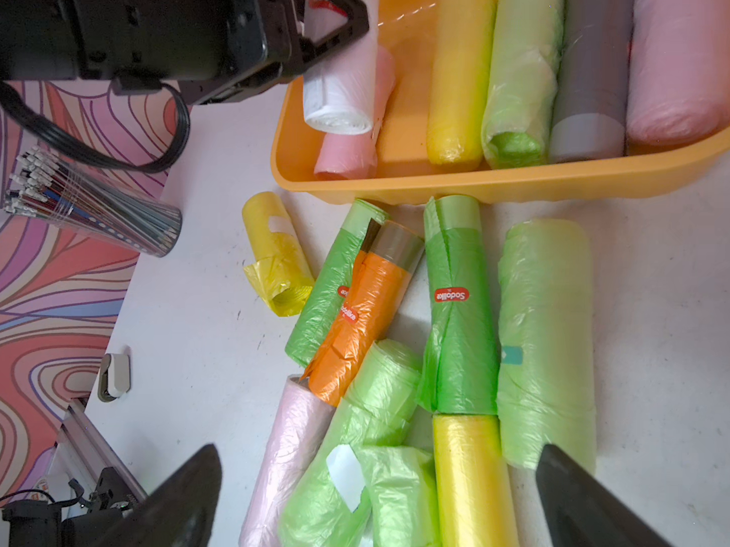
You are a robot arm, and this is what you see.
How far must I translate sideways so my jaws align with the yellow roll seen at (479, 528)? Give it in cm. 5.9 to the right
What would it take, sideways and vertically, for the arm to point at the pink roll seen at (689, 6)? Give it in cm. 18.2 to the right; 13.0 up
How far vertically does the yellow roll seen at (479, 528) sit from the gripper's forward line, in the gripper's own frame? Give it in cm. 12.5 down
Sideways adjustment for the green roll seen at (545, 383)? Give it in cm. 9.4 to the right
How much further along its pointing direction must the tool tip go to reach the level of the green roll seen at (545, 383)? Give it in cm. Just the number. 8.2
how far till the fingertips are even with the pink roll seen at (689, 6)
Give it in cm. Just the number. 18.1
